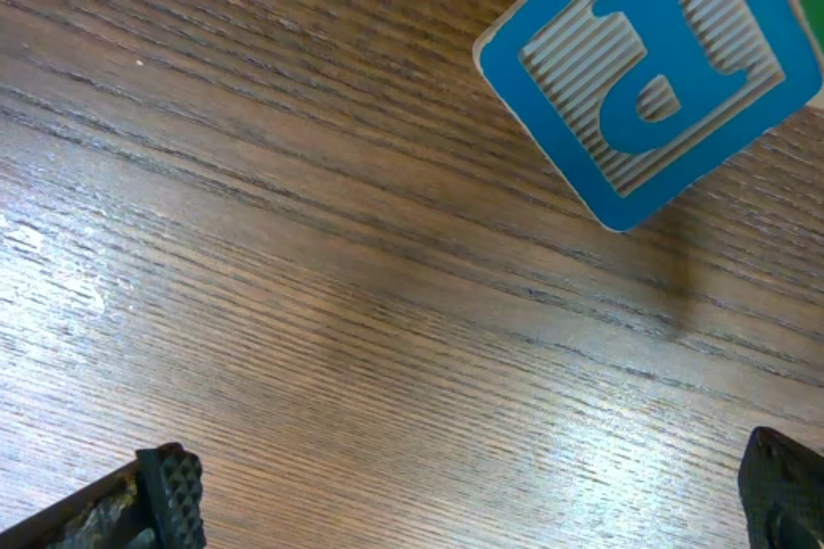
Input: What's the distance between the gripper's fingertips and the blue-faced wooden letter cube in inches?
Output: 2.8
